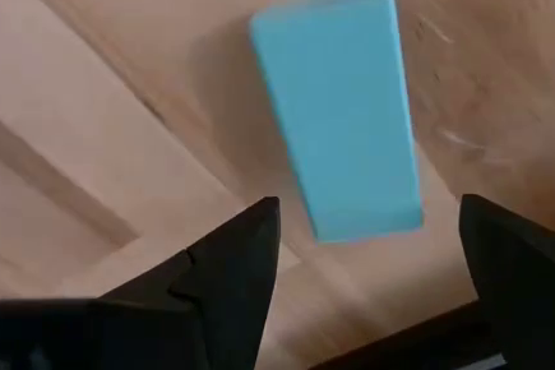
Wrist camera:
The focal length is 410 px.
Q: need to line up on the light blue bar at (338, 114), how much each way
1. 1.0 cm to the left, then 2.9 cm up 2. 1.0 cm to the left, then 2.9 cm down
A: 1.
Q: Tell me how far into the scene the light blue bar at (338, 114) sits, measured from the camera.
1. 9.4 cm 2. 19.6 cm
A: 1.
